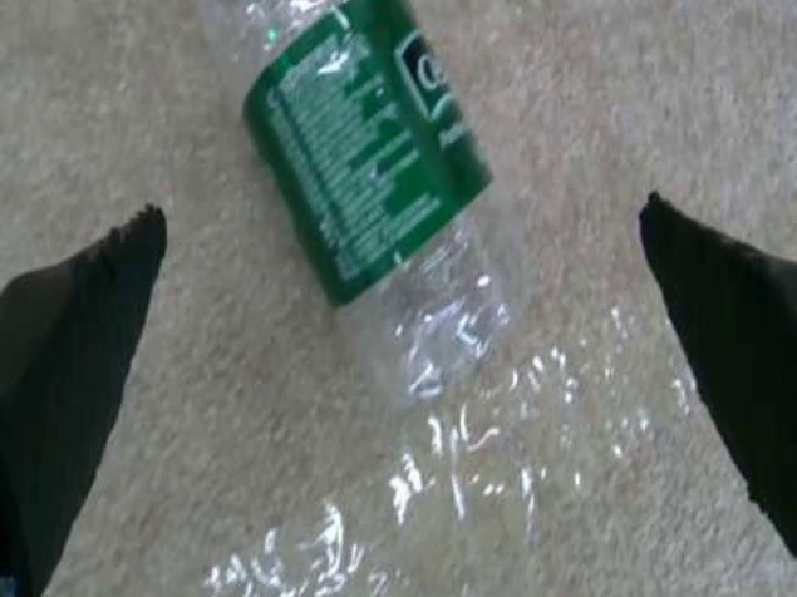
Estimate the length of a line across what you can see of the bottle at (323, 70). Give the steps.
Real span ≈ 5.6 cm
Endpoints: (241, 110), (417, 26)
Apparent span = √((417 - 241)² + (110 - 26)²) = 195 px
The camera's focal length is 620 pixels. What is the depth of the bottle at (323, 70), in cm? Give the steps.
Depth = focal length · real span / apparent span = 620 · 5.6 / 195 = 17.8 cm
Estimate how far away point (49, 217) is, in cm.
18.6
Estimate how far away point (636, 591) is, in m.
0.232
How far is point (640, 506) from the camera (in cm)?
23.8
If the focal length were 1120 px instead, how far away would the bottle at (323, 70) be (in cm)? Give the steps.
Depth = focal length · real span / apparent span = 1120 · 5.6 / 195 = 32.2 cm
